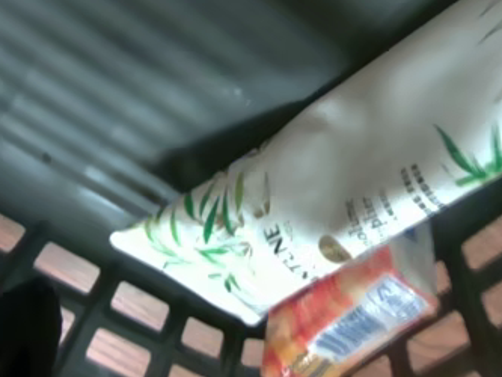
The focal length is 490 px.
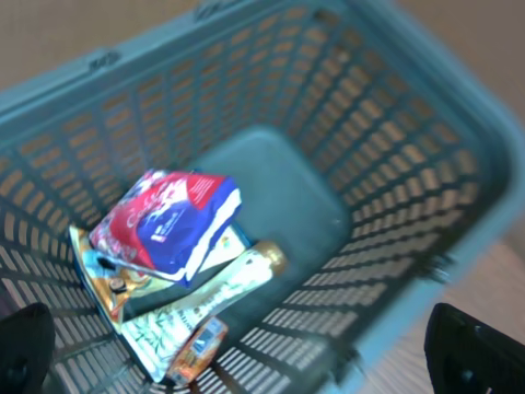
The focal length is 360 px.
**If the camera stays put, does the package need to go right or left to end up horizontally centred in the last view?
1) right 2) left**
1

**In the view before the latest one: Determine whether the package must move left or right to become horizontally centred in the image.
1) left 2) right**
1

